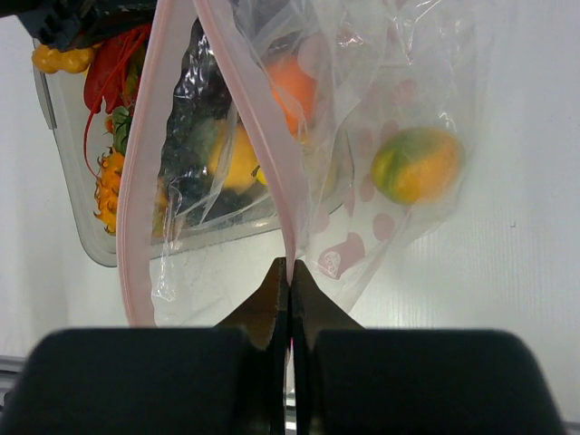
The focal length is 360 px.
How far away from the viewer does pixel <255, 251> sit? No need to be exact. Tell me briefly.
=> Looks like 41 cm.
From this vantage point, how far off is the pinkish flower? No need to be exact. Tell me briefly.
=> There isn't a pinkish flower in this view.
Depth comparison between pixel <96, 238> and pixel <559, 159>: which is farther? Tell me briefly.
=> It's pixel <96, 238>.
